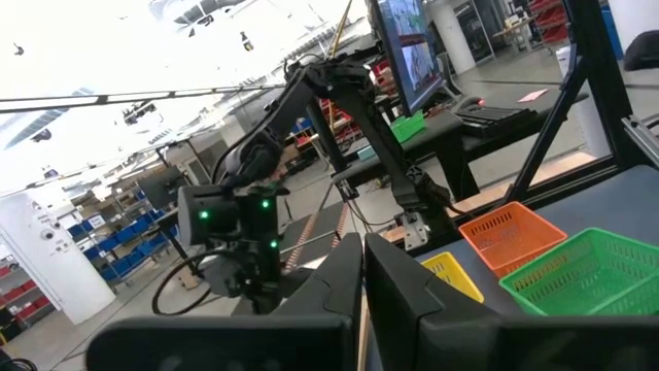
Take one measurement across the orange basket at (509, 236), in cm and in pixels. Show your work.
Real span ≈ 12.0 cm
Opposite edges: (478, 254), (539, 216)
Apparent span = √((539 - 478)² + (254 - 216)²) = 72 px
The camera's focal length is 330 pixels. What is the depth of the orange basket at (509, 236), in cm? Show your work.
Distance = focal length × real span / apparent span = 330 × 12.0 / 72 = 55.0 cm
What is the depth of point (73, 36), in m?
3.11
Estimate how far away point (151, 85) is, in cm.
385.6
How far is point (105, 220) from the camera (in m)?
4.51
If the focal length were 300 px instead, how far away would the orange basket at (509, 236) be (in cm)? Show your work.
Distance = focal length × real span / apparent span = 300 × 12.0 / 72 = 50.0 cm
